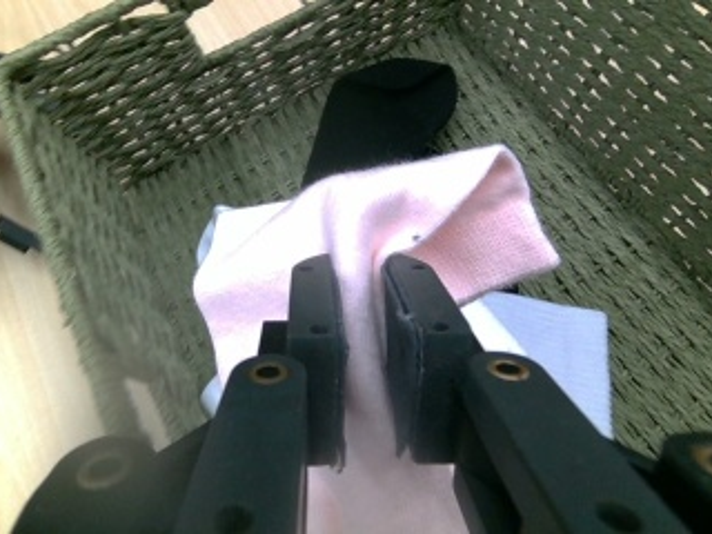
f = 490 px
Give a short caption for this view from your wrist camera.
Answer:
Gripper holding pink fabric over a woven basket
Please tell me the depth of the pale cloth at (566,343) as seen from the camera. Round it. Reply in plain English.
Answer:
Along the camera's viewing axis, the pale cloth at (566,343) is 23 cm out.
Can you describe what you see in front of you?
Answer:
My dark gripper jaws are closed around a piece of pale pink fabric that looks like a sock. Below and behind it are light blue and black fabric items, all inside a green woven basket. A light wood-look surface shows outside the basket on the left.
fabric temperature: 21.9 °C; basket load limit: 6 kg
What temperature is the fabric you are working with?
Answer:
21.9 °C
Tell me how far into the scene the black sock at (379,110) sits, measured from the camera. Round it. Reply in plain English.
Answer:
From the lens, the black sock at (379,110) is about 29 cm away.
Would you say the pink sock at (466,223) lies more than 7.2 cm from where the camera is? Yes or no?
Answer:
yes
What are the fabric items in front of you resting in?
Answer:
They are in a green woven basket.
